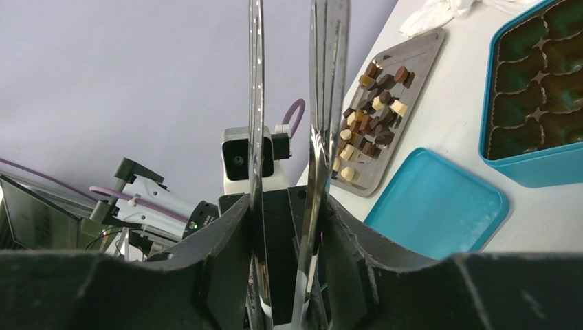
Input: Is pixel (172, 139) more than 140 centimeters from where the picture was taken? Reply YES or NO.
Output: NO.
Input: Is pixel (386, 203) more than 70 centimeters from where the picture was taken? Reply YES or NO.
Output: NO.
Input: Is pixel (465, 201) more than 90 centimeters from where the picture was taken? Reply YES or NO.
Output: NO.
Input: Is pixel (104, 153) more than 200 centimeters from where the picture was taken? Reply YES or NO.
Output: NO.
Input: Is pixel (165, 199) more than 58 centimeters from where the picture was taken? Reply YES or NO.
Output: NO.
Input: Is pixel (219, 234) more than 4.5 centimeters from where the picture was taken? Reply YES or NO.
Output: YES.
